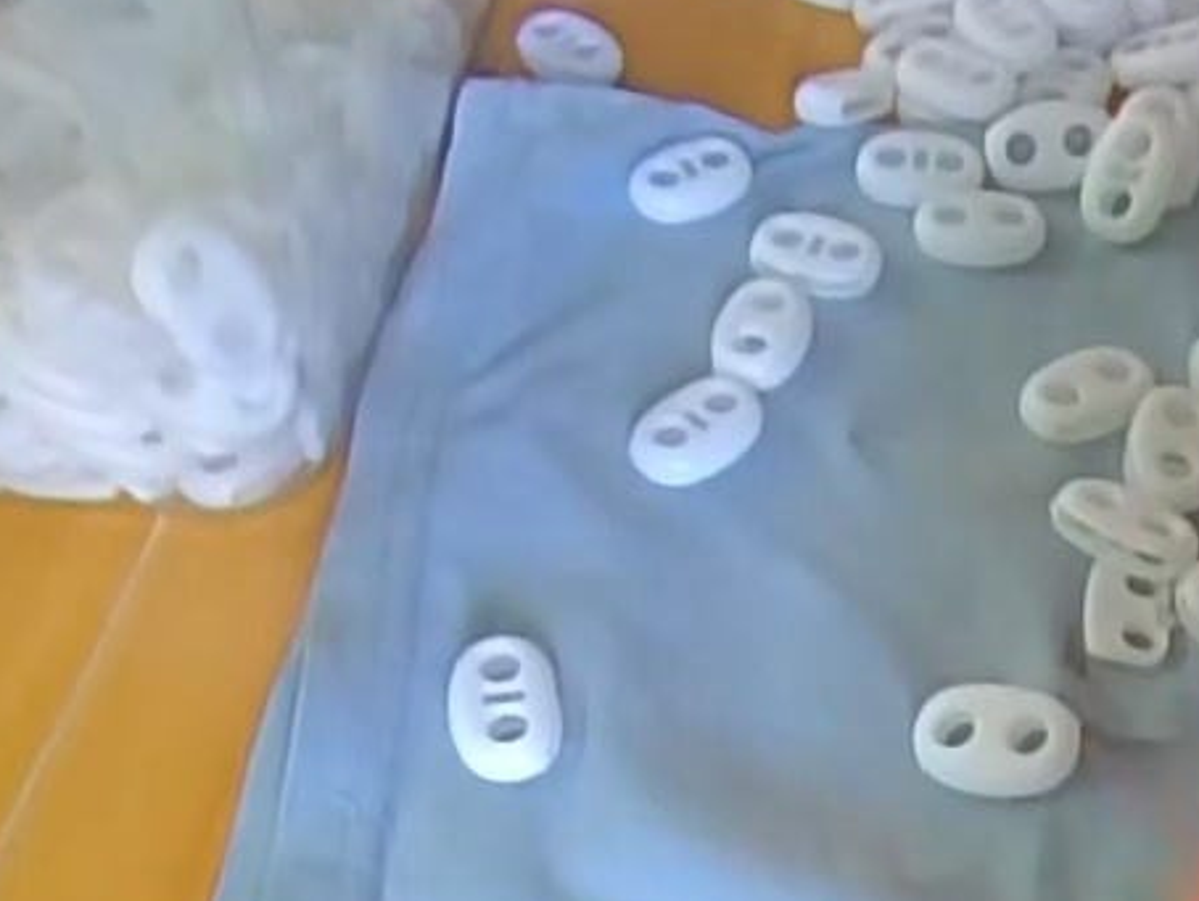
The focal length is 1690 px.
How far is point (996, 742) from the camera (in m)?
0.224
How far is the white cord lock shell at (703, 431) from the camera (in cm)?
26.4
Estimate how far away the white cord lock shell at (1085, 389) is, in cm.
26.7
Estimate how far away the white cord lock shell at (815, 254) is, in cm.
28.6
